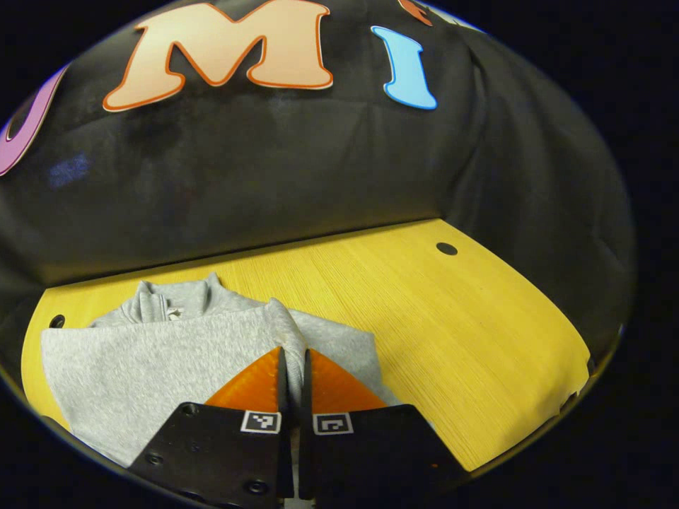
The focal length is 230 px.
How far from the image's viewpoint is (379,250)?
46.7 centimetres

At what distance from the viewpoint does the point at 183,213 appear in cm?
30.5

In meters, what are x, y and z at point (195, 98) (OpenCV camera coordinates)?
(-0.186, -0.257, 0.196)

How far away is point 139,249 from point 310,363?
1.241ft

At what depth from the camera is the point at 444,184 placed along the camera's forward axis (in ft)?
1.765

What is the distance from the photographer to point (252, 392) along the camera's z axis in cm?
7.9

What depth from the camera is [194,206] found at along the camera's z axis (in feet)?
1.014

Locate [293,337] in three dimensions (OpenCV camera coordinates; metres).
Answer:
(-0.031, 0.067, 0.148)

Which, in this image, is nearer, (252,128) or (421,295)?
(252,128)

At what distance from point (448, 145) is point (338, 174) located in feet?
1.091

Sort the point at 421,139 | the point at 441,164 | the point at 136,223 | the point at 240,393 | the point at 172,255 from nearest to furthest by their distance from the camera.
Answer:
the point at 240,393 < the point at 136,223 < the point at 172,255 < the point at 421,139 < the point at 441,164

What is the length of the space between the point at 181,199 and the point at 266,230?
164 mm

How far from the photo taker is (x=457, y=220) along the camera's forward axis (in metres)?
0.626

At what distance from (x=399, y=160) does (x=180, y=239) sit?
46.4 centimetres

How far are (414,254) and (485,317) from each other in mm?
215

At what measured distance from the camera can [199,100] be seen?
0.202 meters

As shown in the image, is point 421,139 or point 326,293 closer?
point 326,293

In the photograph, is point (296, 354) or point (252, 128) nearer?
point (296, 354)

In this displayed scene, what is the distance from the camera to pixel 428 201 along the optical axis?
55.0 cm

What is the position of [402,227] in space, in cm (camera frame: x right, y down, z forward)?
(16.4, -7.7, 56.8)

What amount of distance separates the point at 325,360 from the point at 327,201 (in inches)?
13.00

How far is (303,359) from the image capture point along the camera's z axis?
0.125m

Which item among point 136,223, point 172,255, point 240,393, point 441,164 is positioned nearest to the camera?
point 240,393
